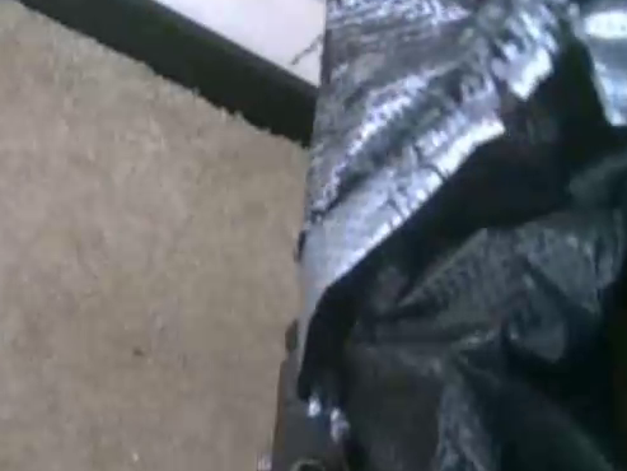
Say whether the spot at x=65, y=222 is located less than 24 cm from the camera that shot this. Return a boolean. false
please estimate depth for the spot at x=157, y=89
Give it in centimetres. The spot at x=157, y=89 sits about 56.2 cm away.
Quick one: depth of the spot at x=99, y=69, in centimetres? Roughly 55.1 cm.
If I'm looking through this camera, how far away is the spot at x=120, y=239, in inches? Maybe 19.4 in.
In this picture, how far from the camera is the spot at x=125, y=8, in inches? 21.1 in or so.
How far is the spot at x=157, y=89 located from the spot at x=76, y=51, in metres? About 0.071 m.
